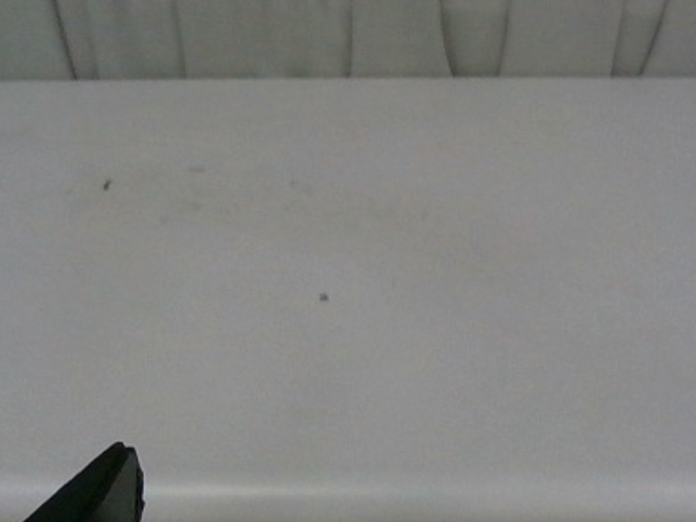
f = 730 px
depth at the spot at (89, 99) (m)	0.627
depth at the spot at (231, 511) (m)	0.286
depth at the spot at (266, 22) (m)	0.617
